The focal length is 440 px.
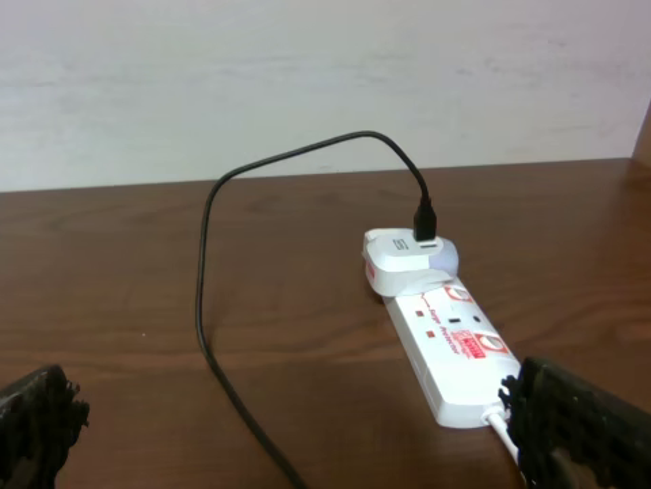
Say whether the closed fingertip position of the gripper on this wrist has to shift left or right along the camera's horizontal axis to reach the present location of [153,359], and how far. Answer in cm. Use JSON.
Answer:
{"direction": "left", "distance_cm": 11.8}

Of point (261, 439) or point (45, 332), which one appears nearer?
point (261, 439)

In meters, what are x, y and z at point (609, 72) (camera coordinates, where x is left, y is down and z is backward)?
(-0.376, -0.229, -0.619)

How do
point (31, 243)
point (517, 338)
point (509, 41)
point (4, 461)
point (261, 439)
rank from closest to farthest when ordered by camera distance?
1. point (4, 461)
2. point (261, 439)
3. point (517, 338)
4. point (31, 243)
5. point (509, 41)

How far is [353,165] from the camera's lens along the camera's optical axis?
62.8 cm

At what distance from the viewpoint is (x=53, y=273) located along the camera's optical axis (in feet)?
1.330

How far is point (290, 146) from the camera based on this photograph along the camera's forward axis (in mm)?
593

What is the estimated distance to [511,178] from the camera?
608 mm

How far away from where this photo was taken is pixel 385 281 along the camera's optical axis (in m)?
0.340

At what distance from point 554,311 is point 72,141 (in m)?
0.570

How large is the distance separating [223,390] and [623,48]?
0.654m

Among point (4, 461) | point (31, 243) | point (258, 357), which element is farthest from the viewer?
point (31, 243)

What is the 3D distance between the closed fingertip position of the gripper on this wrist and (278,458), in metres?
0.182

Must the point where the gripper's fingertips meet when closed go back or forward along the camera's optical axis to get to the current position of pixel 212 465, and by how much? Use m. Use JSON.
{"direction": "forward", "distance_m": 0.154}

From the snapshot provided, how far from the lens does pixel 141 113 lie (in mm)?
536

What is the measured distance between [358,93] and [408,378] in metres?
0.392

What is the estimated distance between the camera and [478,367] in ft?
0.942

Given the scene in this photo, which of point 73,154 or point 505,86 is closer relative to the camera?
point 73,154

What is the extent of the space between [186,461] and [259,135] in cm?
42.5

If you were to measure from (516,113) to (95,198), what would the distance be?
57.6 cm

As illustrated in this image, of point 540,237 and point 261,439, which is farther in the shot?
point 540,237

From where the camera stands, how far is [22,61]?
48.5 cm

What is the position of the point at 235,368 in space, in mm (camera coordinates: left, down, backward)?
(65, 89, -310)

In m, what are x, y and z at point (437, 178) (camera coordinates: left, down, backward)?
(-0.148, -0.088, -0.607)

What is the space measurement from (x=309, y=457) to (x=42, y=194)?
20.10 inches

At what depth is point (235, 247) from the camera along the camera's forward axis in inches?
17.65

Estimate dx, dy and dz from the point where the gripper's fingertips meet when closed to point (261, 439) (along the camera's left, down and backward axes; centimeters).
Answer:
(3.0, 8.3, -16.8)
